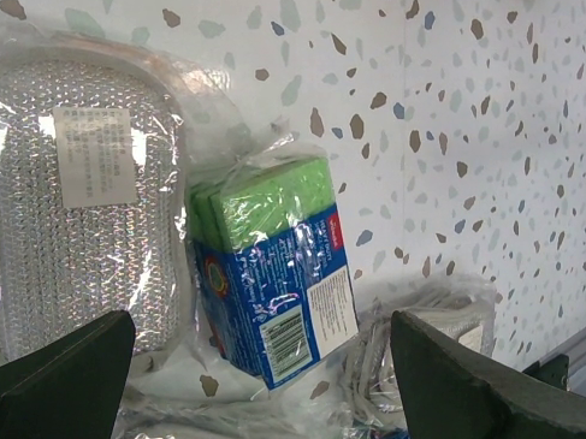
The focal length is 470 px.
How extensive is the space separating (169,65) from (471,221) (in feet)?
1.115

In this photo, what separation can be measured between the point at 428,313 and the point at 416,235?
0.081 m

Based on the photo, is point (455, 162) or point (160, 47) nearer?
point (160, 47)

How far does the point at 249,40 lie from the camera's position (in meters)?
0.296

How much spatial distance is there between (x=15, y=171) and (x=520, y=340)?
0.593 m

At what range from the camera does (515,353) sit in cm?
58.3

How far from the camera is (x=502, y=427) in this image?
0.073m

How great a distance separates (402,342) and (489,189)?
40.3 centimetres

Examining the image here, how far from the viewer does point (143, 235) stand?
21.0 cm

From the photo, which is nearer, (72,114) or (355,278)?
(72,114)

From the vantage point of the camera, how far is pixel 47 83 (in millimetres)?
183

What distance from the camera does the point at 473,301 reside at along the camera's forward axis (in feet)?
1.370

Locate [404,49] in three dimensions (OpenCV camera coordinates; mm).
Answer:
(90, -136, 383)

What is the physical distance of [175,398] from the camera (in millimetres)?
294

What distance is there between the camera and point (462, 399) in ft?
0.292

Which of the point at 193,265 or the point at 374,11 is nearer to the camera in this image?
the point at 193,265

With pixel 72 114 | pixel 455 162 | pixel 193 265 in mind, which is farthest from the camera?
pixel 455 162

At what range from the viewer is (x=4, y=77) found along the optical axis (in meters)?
0.175

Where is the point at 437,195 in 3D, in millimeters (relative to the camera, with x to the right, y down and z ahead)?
(133, -22, 437)

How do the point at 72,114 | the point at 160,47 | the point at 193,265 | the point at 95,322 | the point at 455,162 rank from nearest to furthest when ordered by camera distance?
the point at 95,322 < the point at 72,114 < the point at 193,265 < the point at 160,47 < the point at 455,162

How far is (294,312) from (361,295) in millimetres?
140

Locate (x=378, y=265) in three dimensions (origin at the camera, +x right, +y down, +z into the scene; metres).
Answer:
(0.072, 0.039, 0.399)

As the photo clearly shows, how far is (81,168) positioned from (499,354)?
52.9 cm
